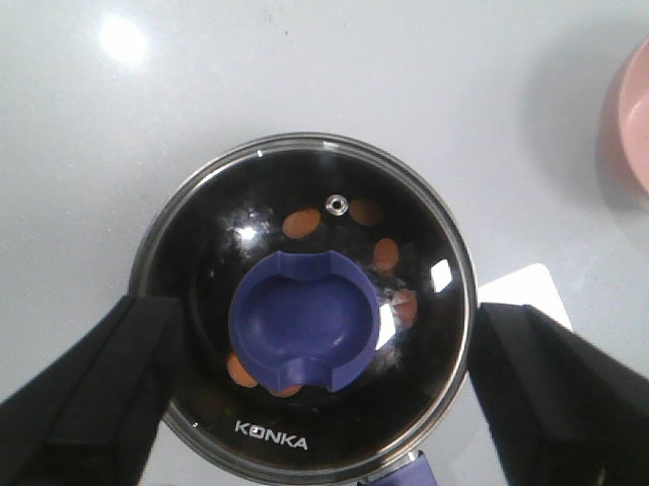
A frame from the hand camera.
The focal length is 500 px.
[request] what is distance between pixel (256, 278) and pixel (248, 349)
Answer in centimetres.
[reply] 2.8 centimetres
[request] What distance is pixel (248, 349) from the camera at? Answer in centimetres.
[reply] 19.8 centimetres
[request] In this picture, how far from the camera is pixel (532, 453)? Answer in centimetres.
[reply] 7.7 centimetres
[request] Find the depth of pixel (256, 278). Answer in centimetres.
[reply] 19.7 centimetres
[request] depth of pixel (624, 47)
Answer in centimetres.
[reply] 34.7 centimetres
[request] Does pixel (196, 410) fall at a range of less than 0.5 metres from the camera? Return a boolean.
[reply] true
